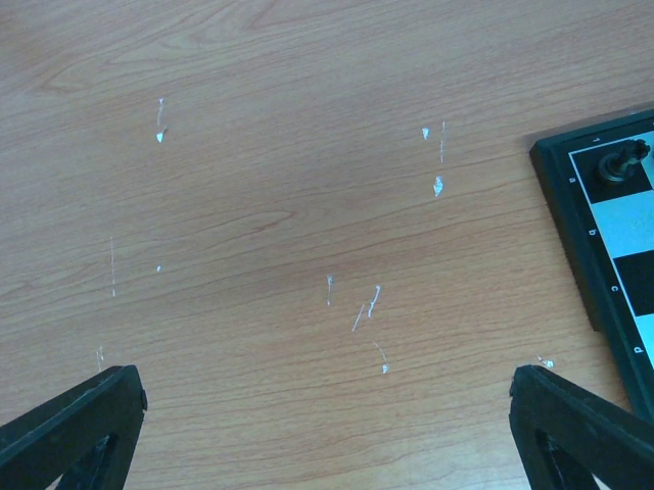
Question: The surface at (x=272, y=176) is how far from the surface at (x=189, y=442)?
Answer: Around 18.8 centimetres

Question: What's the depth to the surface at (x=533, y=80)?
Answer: Around 25.9 centimetres

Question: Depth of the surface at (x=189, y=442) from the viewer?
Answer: Around 25.9 centimetres

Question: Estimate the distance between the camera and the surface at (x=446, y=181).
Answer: Around 25.8 centimetres

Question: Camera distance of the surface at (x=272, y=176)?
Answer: Around 28.7 centimetres

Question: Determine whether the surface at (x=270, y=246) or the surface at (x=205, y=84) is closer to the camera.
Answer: The surface at (x=270, y=246)

